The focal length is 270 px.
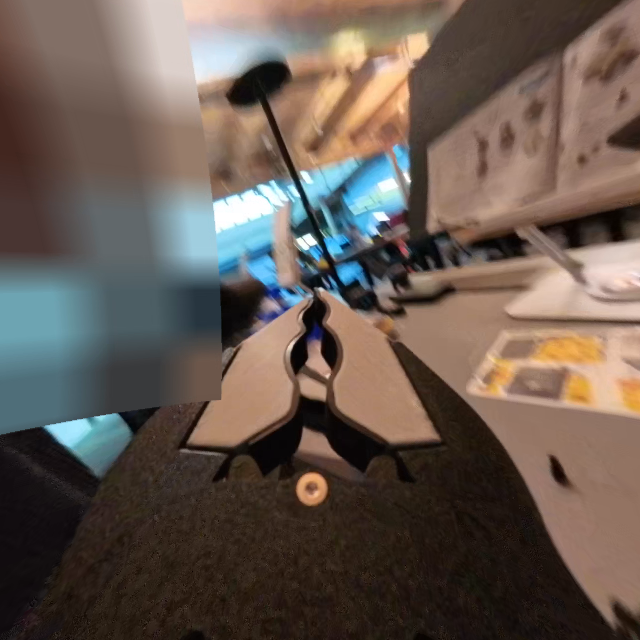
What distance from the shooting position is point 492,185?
32.7 centimetres

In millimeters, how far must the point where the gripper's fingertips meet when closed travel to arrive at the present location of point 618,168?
284

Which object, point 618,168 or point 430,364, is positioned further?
point 430,364

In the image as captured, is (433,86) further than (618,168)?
Yes

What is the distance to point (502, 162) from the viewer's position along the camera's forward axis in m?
0.313

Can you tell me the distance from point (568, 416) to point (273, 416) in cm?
24.0

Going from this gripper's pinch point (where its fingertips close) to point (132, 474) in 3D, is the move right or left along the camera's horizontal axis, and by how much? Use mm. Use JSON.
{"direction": "left", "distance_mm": 41}

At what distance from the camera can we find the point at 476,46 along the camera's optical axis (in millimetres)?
330

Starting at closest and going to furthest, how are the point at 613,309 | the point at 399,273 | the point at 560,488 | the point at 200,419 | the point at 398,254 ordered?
the point at 200,419 < the point at 560,488 < the point at 613,309 < the point at 399,273 < the point at 398,254

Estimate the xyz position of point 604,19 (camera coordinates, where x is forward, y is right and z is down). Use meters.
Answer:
(0.227, 0.240, -0.253)

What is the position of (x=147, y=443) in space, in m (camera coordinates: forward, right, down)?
(0.064, -0.041, 0.029)

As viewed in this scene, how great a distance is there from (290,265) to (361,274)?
2385 mm

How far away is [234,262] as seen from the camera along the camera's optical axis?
4.986 meters

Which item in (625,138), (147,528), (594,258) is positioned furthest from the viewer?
(594,258)

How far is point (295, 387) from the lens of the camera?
79mm

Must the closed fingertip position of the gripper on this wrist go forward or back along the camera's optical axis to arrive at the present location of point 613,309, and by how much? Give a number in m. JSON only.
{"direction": "forward", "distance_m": 0.127}

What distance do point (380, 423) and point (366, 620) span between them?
36 mm

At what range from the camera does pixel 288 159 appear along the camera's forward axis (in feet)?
5.673

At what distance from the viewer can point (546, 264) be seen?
45.8 cm

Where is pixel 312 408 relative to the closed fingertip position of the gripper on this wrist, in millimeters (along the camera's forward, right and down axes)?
(86, -6, 93)

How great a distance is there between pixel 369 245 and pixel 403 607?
2.841 metres

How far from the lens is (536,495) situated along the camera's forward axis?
163 mm

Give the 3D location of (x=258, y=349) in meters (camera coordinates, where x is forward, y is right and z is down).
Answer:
(0.094, -0.021, 0.010)

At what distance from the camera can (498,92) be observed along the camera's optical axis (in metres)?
0.311

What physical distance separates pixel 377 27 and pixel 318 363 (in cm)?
381.7

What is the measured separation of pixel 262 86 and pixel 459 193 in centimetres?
179.3

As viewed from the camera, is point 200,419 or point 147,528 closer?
point 147,528
